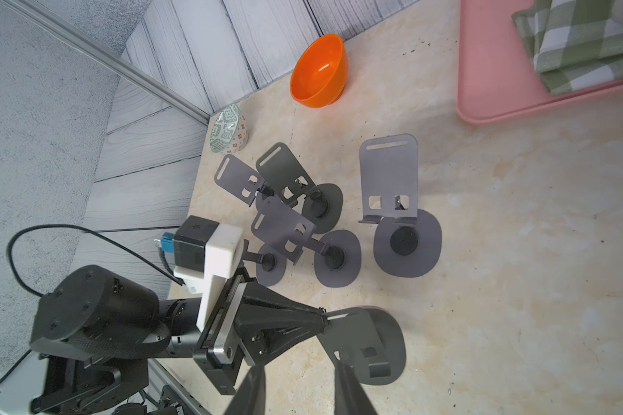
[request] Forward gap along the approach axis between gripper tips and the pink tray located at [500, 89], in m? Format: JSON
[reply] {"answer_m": 0.256}
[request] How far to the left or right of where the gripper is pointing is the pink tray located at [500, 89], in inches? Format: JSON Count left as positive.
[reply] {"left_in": -8.9}
